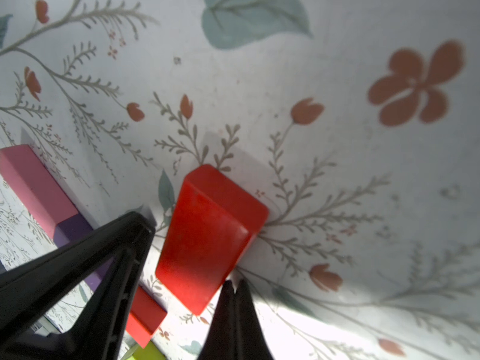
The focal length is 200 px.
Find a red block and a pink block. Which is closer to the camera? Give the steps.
Red block: pixel (211, 237), depth ≈ 7.3 cm
Pink block: pixel (35, 183), depth ≈ 13.6 cm
Compare the depths: 7.3 < 13.6
Closer to the camera: red block
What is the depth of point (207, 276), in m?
0.081
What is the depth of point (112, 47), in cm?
7.8
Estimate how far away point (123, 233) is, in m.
0.092
